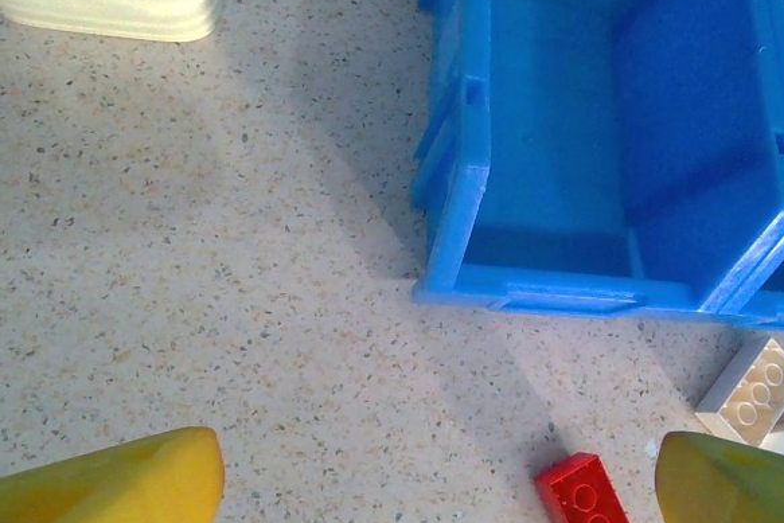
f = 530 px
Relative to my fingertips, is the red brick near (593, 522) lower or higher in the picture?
lower
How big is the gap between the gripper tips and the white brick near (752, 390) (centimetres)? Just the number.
28.1
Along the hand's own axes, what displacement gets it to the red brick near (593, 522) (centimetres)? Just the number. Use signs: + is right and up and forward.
7.9, -16.2, 10.9
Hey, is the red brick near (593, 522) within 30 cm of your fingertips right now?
yes
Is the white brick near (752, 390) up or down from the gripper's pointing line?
down
